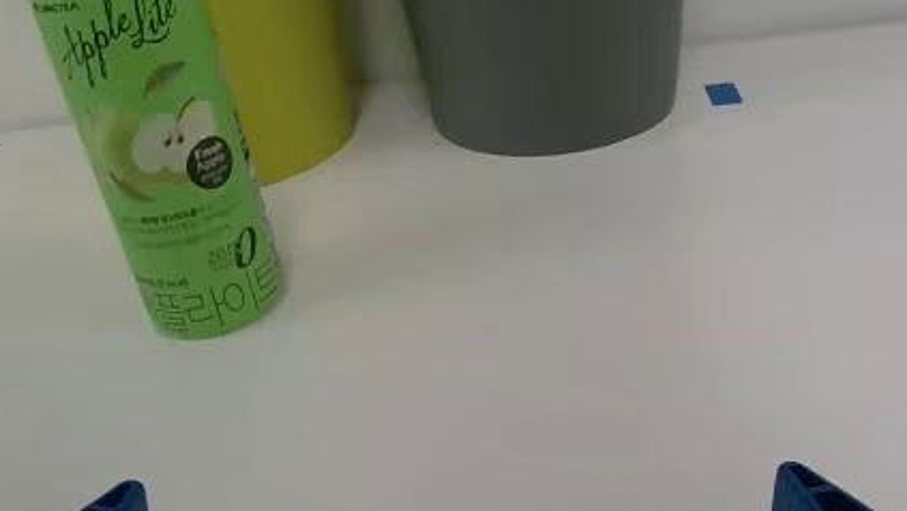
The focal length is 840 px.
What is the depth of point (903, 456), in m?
0.259
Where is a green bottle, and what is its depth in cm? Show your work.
Pixel: (131, 39)
Edges: (67, 98), (217, 48)
Size in the image = sqrt((217 - 67)**2 + (98 - 48)**2) = 158 px
True size ~ 6.0 cm
Distance = focal length * true size / size in the image = 840 * 6.0 / 158 = 31.9 cm
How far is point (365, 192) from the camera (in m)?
0.484
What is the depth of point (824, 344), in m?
0.310
